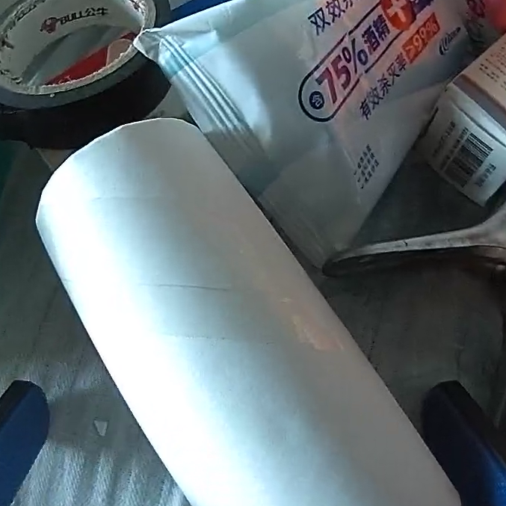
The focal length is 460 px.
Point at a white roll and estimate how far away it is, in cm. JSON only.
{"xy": [236, 361], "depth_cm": 7.2}
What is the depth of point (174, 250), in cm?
7.8
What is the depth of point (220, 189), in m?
0.087
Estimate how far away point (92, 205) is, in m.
0.082
